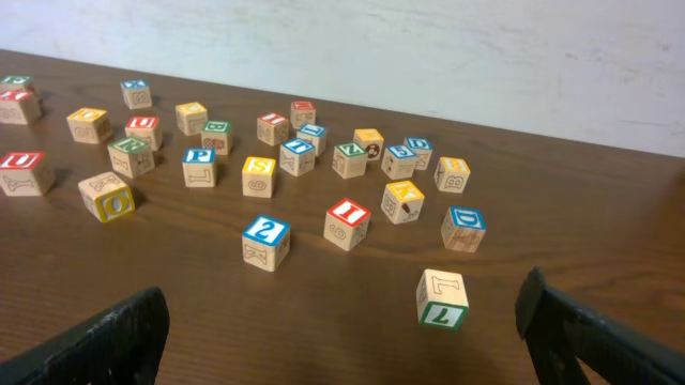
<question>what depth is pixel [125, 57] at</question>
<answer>~58.7 centimeters</answer>
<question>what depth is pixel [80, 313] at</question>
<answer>~23.6 centimeters</answer>
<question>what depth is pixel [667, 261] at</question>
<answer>~36.2 centimeters</answer>
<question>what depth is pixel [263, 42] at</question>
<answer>~55.3 centimeters</answer>
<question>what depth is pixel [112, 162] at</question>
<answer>~36.0 centimeters</answer>
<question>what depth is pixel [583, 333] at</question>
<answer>~7.1 centimeters</answer>
